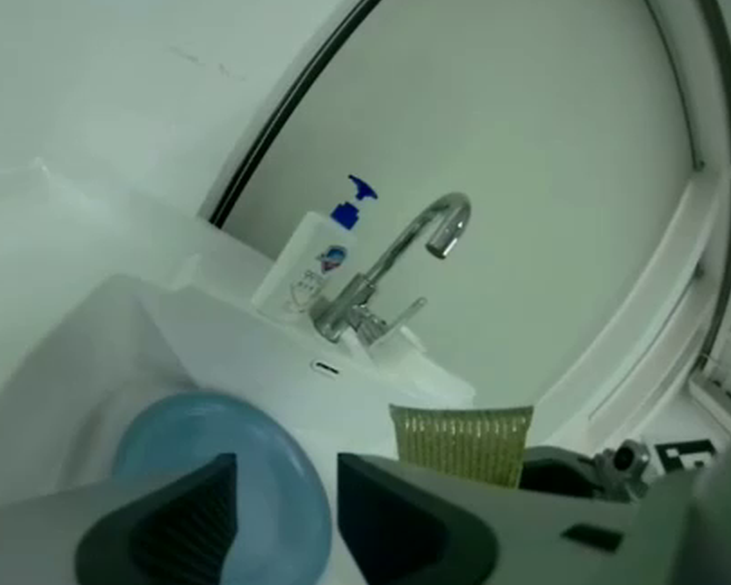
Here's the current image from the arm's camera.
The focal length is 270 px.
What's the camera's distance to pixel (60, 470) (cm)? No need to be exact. 11 cm
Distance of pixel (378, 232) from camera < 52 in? yes
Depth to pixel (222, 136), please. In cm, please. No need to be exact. 30 cm
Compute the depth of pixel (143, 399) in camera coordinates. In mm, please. 224 mm
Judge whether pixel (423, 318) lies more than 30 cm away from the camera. yes
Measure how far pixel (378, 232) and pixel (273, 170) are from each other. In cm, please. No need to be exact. 25 cm
